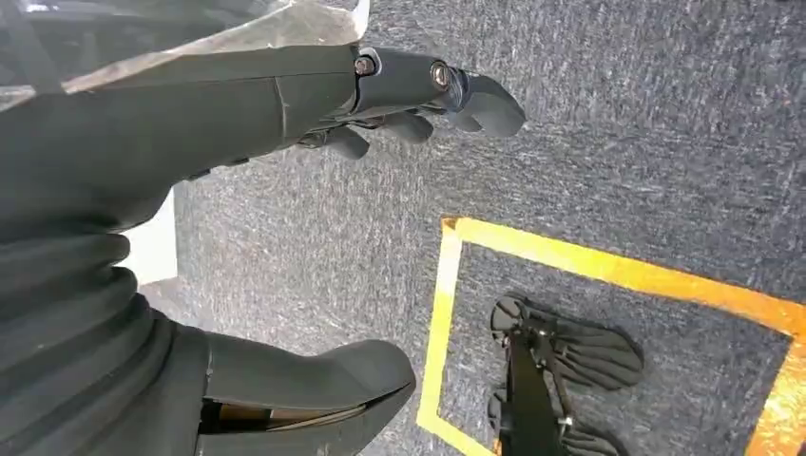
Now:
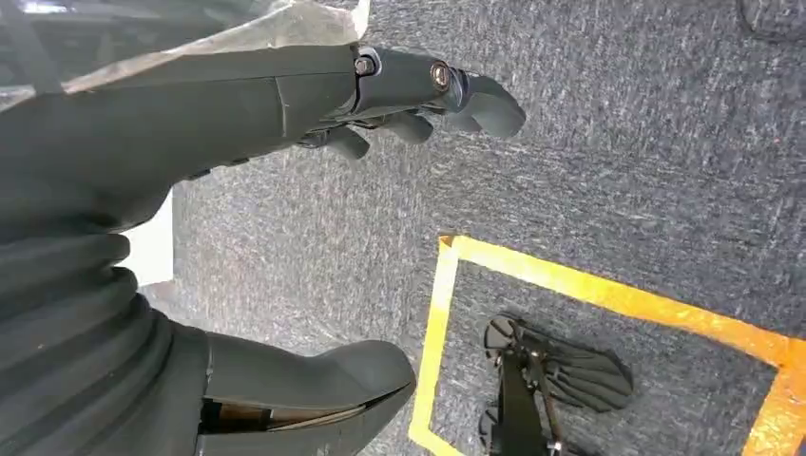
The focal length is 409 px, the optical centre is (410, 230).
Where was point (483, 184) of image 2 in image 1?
[484, 164]
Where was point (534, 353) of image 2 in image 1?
[542, 333]
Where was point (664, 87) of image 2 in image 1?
[669, 54]
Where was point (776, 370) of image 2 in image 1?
[790, 340]
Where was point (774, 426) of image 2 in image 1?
[789, 396]
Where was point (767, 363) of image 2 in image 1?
[781, 332]
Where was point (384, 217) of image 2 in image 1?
[386, 202]
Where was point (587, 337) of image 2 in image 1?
[596, 315]
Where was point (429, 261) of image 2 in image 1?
[432, 245]
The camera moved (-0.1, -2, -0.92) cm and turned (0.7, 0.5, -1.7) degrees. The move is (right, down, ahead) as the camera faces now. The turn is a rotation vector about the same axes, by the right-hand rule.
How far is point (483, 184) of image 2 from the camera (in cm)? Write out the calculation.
Same point in image 1: (484, 164)
Lens distortion: small
Without the rotation = (484, 164) rotated by (-0.7, -0.5, 1.7) degrees = (482, 171)
Parallax in y = 171 − 184 = -13 px
Pixels from centre = 171 − 230 = -59 px
Depth = (focal length × move down − pixels from centre × move ahead) / parallax = (409 × (-2) − (-59) × (-0.92)) / (-13) = (-818 − 54.28) / (-13) = -872.28 / (-13) = 67.1 cm
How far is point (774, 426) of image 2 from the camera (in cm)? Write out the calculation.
Same point in image 1: (789, 396)
Lens distortion: small
Without the rotation = (789, 396) rotated by (-0.7, -0.5, 1.7) degrees = (779, 412)
Parallax in y = 412 − 426 = -14 px
Pixels from centre = 412 − 230 = 182 px
Depth = (focal length × move down − pixels from centre × move ahead) / parallax = (409 × (-2) − 182 × (-0.92)) / (-14) = (-818 − (-167.44)) / (-14) = -650.56 / (-14) = 46.5 cm
